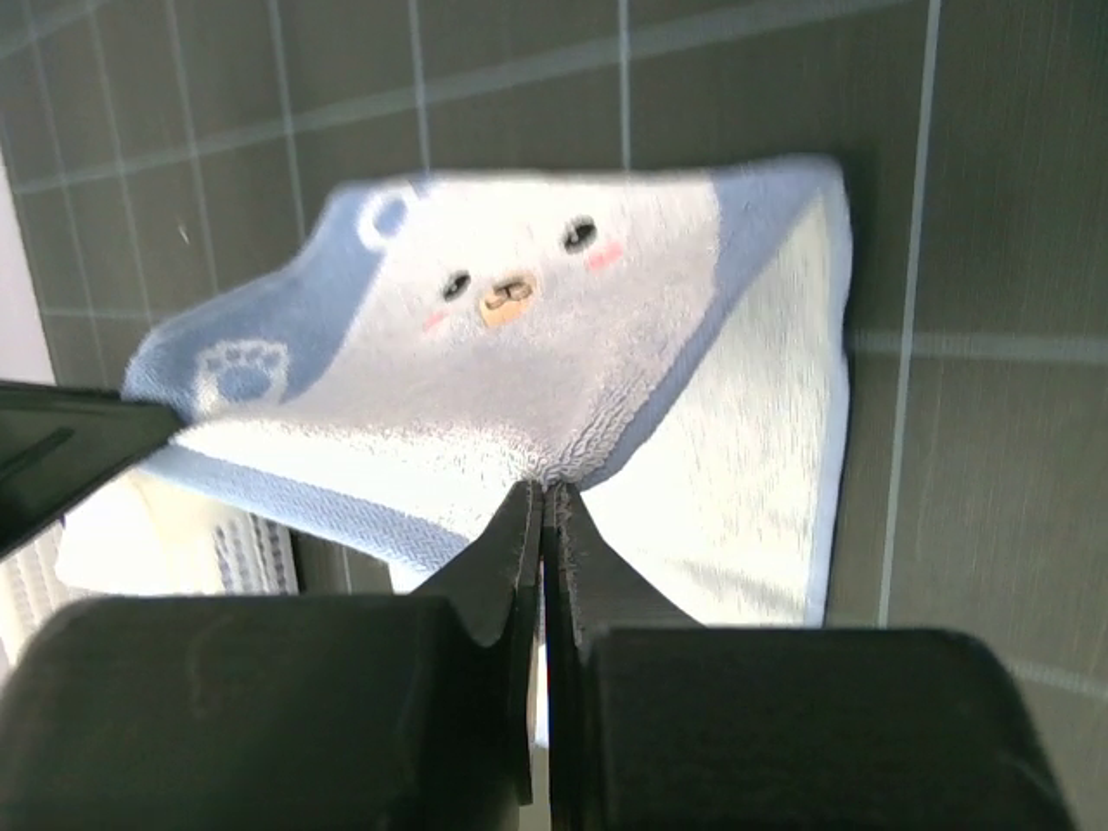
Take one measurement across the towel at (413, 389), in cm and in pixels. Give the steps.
Actual size ≈ 27.2 cm
Edges: (123, 389), (845, 389)
Size in the image = 845 - 123 = 722 px
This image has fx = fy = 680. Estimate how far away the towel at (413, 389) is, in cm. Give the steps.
Distance from the camera = focal length * actual size / size in the image = 680 * 27.2 / 722 = 25.6 cm
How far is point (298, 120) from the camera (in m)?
0.369
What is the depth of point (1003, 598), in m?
0.224
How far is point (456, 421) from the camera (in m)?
0.179
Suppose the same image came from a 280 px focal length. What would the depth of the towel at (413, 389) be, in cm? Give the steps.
Distance from the camera = focal length * actual size / size in the image = 280 * 27.2 / 722 = 10.5 cm
